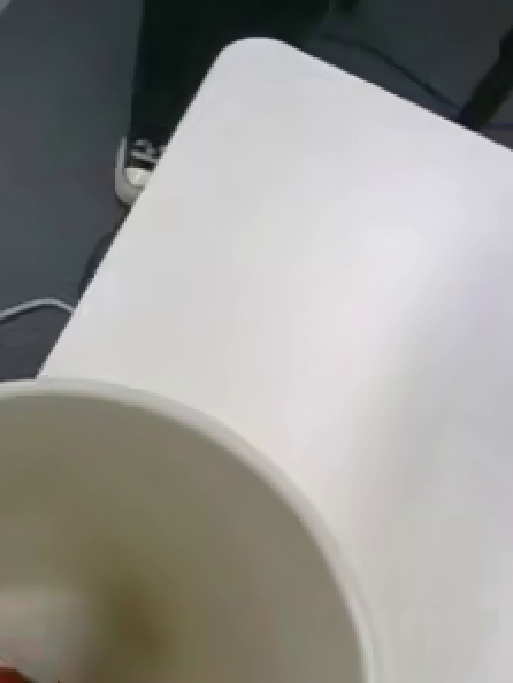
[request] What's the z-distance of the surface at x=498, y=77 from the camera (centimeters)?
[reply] The depth is 115.7 cm.
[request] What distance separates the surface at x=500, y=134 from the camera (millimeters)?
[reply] I'd estimate 1785 mm.
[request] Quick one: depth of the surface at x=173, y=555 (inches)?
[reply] About 15.5 in.
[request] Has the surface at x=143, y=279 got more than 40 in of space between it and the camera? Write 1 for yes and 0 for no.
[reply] 0
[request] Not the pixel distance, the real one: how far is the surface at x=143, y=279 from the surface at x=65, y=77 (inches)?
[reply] Looks like 43.1 in.
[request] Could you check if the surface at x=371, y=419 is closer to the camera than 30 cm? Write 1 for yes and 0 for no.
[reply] 0
